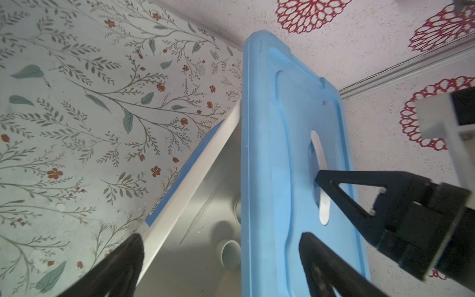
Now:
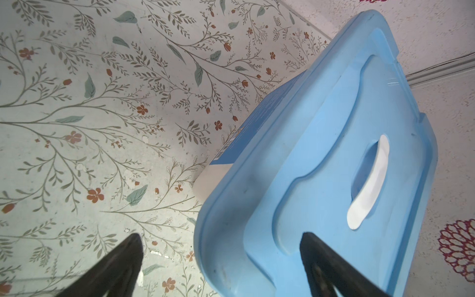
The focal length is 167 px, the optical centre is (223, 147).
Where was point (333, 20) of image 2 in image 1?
hidden
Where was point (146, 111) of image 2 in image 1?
[60, 173]
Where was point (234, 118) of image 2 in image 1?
[175, 159]
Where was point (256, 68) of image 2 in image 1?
[195, 104]
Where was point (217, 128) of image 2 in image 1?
[154, 175]
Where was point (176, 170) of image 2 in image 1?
[105, 234]
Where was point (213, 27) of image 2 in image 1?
[142, 69]
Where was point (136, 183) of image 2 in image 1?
[50, 263]
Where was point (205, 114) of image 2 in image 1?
[139, 162]
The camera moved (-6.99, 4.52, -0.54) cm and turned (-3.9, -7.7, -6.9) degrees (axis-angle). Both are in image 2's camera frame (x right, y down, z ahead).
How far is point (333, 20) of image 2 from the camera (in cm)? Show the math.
Match in image 1: hidden, so can't triangulate
Depth ≈ 47.9 cm
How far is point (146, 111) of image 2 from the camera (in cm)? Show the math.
Match in image 1: (60, 173)
Lens distortion: small
Corrected for the turn = (60, 173) rotated by (3.9, 7.7, 6.9) degrees = (98, 143)
Parallax in x = 98 − 146 = -48 px
Pixels from centre = 98 − 223 = -125 px
Depth = (focal length × move right − pixels from centre × move ahead) ÷ parallax = (167 × (-6.99) − (-125) × (-0.54)) ÷ (-48) = (-1167.33 − 67.5) ÷ (-48) = -1234.83 ÷ (-48) = 25.7 cm
